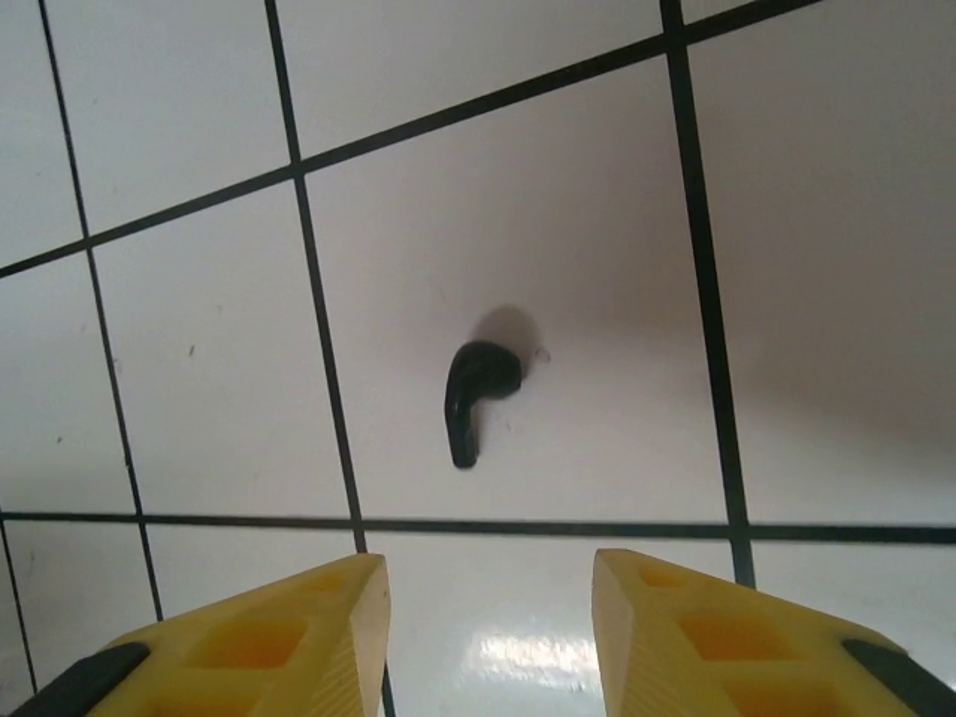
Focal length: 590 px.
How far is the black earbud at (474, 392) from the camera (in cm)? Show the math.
True size: about 2.6 cm
Endpoints: (448, 438), (500, 347)
Apparent size = sqrt((500 - 448)^2 + (438 - 347)^2) = 105 px
Depth = focal length * true size / apparent size = 590 * 2.6 / 105 = 14.6 cm
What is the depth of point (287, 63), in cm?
15.8
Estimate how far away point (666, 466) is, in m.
0.13
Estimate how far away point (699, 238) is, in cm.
11.8
